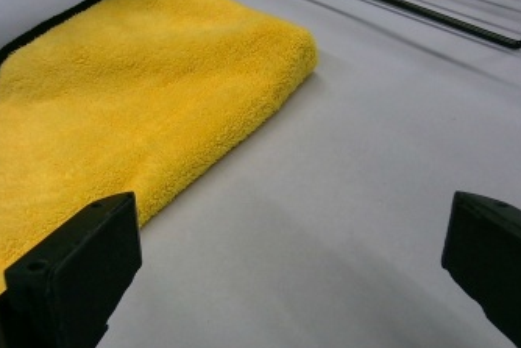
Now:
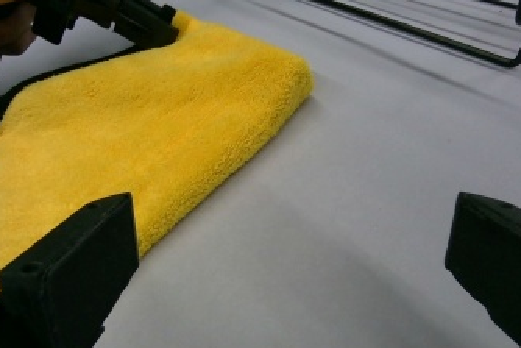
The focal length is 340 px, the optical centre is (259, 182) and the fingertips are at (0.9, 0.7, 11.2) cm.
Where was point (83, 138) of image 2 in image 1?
[79, 108]
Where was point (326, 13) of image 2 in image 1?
out of view
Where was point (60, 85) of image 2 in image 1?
[46, 52]
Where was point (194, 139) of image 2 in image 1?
[195, 111]
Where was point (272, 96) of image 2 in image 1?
[276, 69]
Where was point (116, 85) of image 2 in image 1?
[108, 51]
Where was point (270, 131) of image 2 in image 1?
[273, 105]
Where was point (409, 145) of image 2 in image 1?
[413, 123]
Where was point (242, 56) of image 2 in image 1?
[245, 27]
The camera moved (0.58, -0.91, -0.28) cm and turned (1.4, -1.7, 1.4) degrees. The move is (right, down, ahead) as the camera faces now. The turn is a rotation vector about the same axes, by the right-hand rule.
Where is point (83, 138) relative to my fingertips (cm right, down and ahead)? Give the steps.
In image 1: (79, 108)
Lens distortion: small
Corrected for the turn = (79, 108) rotated by (-1.4, 1.7, -1.4) degrees = (91, 122)
Parallax in y = 122 − 138 = -16 px
Pixels from centre = 122 − 182 = -60 px
Depth = (focal length × move down − pixels from centre × move ahead) / parallax = (340 × (-0.91) − (-60) × (-0.28)) / (-16) = (-309.4 − 16.8) / (-16) = -326.2 / (-16) = 20.4 cm
Right of the camera ≈ -10.7 cm
Down from the camera ≈ -2.7 cm
From the fingertips = (right, down, depth) − fingertips = (-10.7, -2.7, 20.4) − (0.9, 0.7, 11.2) = (-11.6, -3.4, 9.2) cm
If I closed now, would that point be between the fingertips? no
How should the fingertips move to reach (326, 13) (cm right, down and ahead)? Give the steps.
In image 1: out of view, so can't triangulate
Estimated depth ≈ 24.9 cm
Right of the camera = (x − centre x) × depth / focal length = (326 − 259) × 24.9 / 340 = 4.9 cm
Down from the camera = (y − centre y) × depth / focal length = (13 − 182) × 24.9 / 340 = -12.4 cm
From the fingertips = (right, down, depth) − fingertips = (4.9, -12.4, 24.9) − (0.9, 0.7, 11.2) = (4.0, -13.1, 13.7) cm
If I closed now, would that point be between the fingertips? no
